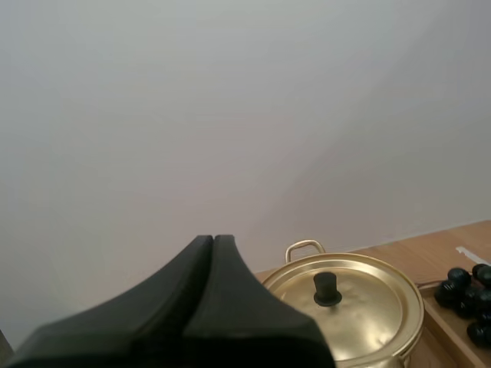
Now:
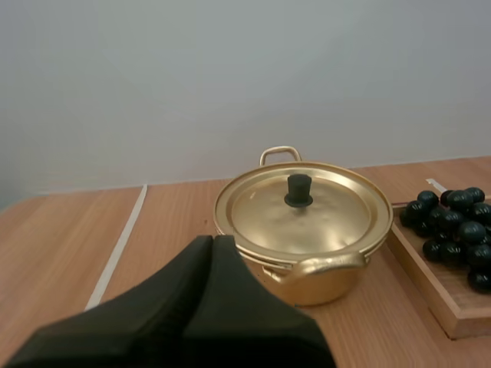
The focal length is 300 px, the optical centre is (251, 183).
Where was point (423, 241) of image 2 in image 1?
[467, 323]
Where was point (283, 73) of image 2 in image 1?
[294, 171]
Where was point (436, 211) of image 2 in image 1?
[470, 289]
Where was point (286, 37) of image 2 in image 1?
[292, 141]
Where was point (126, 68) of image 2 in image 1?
[157, 187]
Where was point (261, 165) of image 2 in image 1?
[287, 262]
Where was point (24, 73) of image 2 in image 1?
[74, 204]
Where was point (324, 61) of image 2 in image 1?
[329, 155]
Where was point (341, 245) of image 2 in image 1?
[378, 345]
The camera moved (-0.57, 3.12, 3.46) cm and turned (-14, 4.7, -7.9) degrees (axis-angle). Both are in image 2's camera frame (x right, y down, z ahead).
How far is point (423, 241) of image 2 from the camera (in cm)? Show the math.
Match in image 1: (467, 323)
Lens distortion: small
Without the rotation = (467, 323) rotated by (14, -4.7, 7.9) degrees = (402, 260)
Disparity in x = 402 - 423 = -21 px
Pixels from centre = 402 - 251 = 151 px
Depth = (focal length * move right - pixels from centre * move ahead) / disparity = (300 * (-0.57) - 151 * 3.46) / (-21) = (-171 - 522.46) / (-21) = -693.46 / (-21) = 33.0 cm
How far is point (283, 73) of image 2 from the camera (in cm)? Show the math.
Match in image 1: (294, 171)
Lens distortion: small
Without the rotation = (294, 171) rotated by (14, -4.7, 7.9) degrees = (277, 101)
Disparity in y = 101 - 73 = 28 px
Pixels from centre = 101 - 183 = -82 px
Depth = (focal length * move down - pixels from centre * move ahead) / disparity = (300 * 3.12 - (-82) * 3.46) / 28 = (936 - (-283.72)) / 28 = 1219.72 / 28 = 43.6 cm
